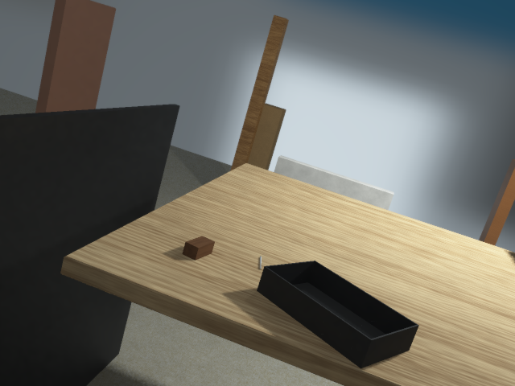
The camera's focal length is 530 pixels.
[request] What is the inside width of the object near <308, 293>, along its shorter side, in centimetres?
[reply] 11.9
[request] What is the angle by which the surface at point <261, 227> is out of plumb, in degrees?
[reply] 90
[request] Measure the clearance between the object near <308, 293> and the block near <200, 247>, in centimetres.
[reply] 11.8
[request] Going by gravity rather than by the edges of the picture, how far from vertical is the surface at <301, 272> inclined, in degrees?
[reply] 0
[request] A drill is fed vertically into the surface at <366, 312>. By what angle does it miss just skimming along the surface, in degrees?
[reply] 0
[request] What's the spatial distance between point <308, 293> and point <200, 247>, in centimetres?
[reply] 19.1
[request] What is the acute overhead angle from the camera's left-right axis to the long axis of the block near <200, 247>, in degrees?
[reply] 64
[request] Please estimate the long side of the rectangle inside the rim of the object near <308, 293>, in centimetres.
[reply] 20.2
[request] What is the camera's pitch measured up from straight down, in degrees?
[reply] 76
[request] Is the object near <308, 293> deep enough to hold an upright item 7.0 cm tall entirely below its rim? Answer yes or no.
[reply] no
